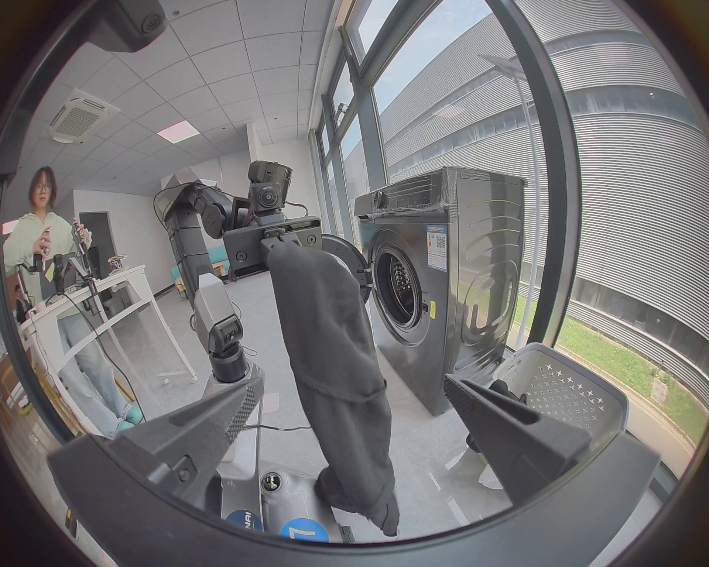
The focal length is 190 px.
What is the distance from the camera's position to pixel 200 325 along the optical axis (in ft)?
1.114

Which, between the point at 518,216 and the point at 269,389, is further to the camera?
the point at 269,389

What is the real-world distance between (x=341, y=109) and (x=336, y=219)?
2497mm

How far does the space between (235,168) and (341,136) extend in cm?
326.7

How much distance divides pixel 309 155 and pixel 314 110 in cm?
146.7

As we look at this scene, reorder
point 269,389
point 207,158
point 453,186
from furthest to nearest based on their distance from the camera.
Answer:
point 207,158, point 269,389, point 453,186

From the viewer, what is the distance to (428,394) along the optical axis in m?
0.671

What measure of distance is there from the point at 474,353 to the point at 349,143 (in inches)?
127.31

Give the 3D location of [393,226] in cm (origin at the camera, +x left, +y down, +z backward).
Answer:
(-13.4, -19.7, -64.4)

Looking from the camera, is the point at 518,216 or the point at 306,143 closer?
the point at 518,216

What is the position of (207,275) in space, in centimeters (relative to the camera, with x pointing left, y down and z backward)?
(32.0, -1.8, -35.2)

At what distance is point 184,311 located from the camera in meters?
2.412

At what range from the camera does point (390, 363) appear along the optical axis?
996 mm

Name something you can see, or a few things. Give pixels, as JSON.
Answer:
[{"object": "garment", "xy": [331, 368]}]

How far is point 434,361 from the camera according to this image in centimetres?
59.5

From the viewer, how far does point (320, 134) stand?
3896 millimetres

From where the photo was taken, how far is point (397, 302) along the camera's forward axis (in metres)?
0.886

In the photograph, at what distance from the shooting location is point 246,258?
180mm
